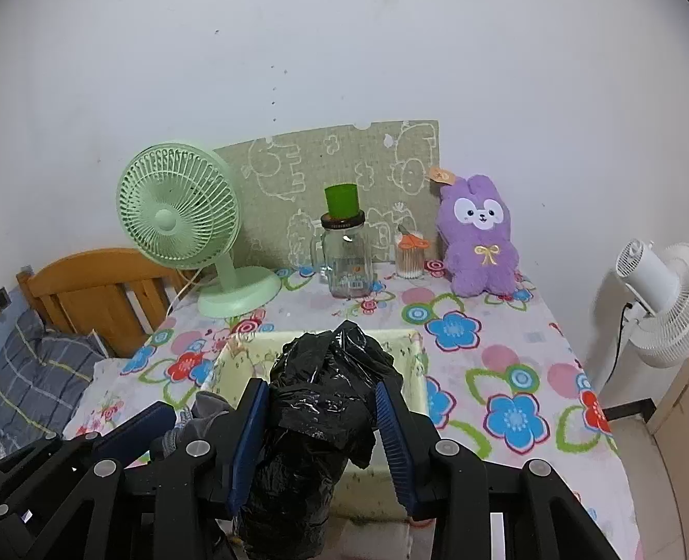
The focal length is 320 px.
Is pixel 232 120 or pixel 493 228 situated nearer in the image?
pixel 493 228

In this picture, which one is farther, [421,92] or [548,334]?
[421,92]

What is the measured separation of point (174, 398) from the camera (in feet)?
1.229

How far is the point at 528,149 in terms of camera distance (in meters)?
0.513

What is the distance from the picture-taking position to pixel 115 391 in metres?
0.387

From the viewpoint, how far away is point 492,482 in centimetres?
6.3

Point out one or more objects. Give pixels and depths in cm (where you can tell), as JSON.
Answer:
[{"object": "crumpled black plastic bag", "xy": [309, 444], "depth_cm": 9.2}, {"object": "purple plush rabbit", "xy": [479, 243], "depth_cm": 49.0}, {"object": "white fan", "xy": [660, 294]}]

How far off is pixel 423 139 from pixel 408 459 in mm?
577

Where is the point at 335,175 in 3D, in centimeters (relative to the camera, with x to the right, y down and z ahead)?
(-1.4, -20.2, 59.5)

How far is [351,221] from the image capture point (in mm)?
488

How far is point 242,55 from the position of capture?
481 millimetres

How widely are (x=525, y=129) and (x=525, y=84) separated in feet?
0.303

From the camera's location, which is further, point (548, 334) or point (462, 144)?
point (462, 144)

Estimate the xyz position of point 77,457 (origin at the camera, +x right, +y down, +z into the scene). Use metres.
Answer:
(-0.113, 0.073, 0.082)

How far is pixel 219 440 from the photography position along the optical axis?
7.6 cm

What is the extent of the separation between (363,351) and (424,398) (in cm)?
12.5

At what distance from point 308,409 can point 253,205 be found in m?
0.602

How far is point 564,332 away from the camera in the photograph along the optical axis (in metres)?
0.691
